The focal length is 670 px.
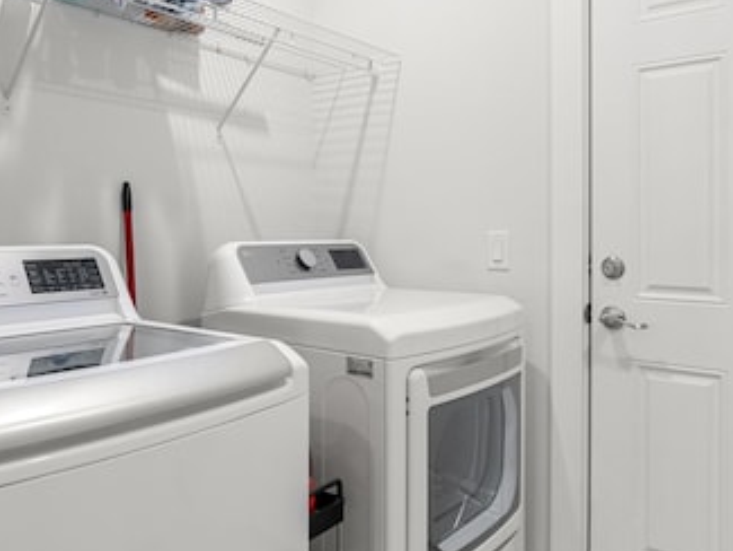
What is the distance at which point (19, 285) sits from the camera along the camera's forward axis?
4.51ft

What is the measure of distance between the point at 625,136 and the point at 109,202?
57.9 inches

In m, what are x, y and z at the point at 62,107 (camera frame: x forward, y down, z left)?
(1.71, -0.45, 0.82)

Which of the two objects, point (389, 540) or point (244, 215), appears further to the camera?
point (244, 215)

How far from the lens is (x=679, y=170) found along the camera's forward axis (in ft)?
5.95

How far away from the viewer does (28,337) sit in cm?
129

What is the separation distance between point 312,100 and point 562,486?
1.58 meters

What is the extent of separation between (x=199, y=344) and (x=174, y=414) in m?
0.28

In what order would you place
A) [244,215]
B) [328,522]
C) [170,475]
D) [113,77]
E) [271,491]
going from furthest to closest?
[244,215] → [113,77] → [328,522] → [271,491] → [170,475]

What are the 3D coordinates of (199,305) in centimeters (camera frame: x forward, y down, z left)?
(210, 9, 53)

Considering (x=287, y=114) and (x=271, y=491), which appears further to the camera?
(x=287, y=114)

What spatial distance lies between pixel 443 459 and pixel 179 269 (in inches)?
37.9

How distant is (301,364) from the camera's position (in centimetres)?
126

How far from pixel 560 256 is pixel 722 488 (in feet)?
2.34

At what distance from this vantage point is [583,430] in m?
1.98

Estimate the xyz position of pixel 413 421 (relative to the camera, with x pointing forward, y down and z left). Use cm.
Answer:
(150, 31, -10)

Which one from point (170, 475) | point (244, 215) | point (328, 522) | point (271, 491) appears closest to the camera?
point (170, 475)

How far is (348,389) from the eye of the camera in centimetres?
154

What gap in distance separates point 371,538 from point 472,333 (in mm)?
522

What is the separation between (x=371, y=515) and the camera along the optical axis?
1506mm

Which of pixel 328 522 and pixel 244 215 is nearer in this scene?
pixel 328 522

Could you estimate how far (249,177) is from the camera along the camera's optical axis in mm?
2269

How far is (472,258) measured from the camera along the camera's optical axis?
219cm
